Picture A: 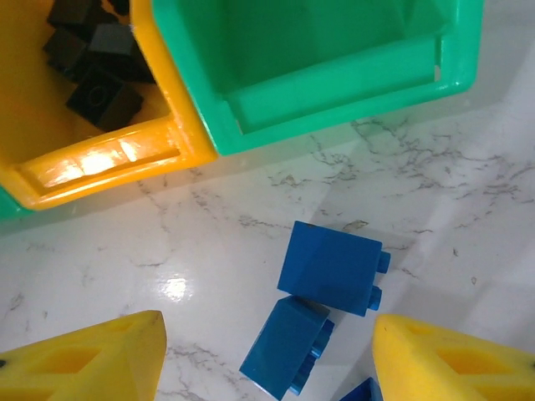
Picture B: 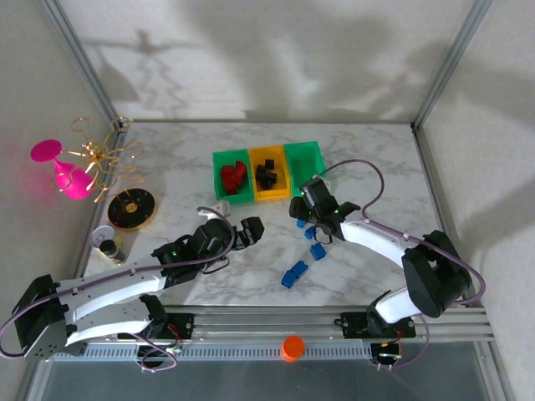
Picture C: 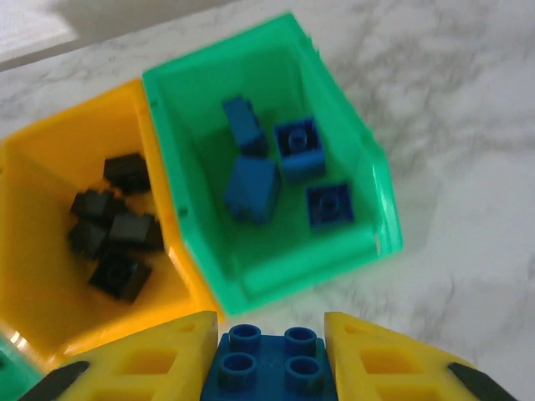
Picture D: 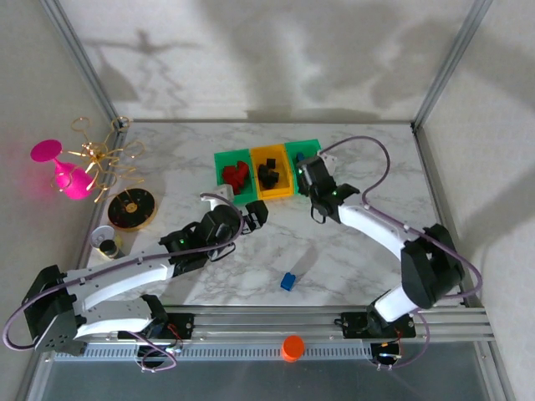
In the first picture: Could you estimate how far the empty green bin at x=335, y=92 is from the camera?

14.5 cm

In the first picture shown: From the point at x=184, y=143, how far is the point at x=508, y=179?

15.7 cm

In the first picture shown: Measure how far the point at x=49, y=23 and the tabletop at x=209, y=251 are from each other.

18.1 cm

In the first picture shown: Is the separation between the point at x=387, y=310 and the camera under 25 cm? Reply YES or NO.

YES

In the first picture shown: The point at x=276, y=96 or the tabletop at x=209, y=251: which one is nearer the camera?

The point at x=276, y=96

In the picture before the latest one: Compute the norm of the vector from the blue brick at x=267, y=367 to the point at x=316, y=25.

34.4 cm

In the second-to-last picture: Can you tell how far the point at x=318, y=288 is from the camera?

23.5 cm

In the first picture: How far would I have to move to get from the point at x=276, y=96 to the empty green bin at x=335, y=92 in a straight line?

2.6 cm

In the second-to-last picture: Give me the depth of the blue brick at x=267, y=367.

8.1 cm

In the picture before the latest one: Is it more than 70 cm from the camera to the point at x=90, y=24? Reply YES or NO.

NO

